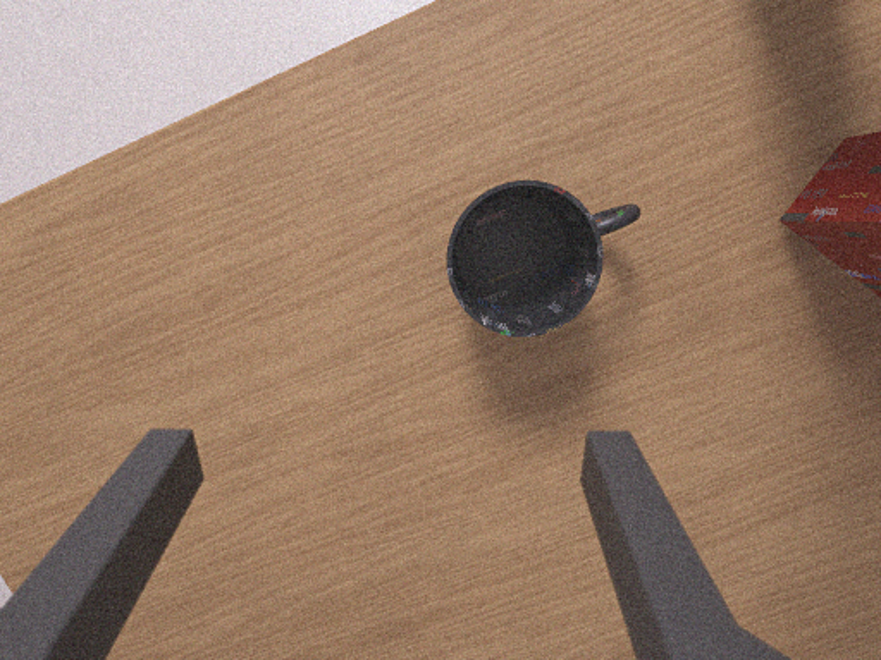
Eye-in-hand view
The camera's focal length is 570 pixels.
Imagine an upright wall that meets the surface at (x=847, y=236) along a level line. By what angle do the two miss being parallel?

Roughly 0 degrees

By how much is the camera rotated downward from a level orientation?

Roughly 79 degrees

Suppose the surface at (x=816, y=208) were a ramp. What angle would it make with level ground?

Roughly 90 degrees

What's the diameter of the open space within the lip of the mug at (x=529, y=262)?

Roughly 3.3 inches

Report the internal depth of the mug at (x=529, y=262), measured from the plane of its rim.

Roughly 2.8 inches

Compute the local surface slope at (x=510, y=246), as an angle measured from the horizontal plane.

Roughly 0 degrees

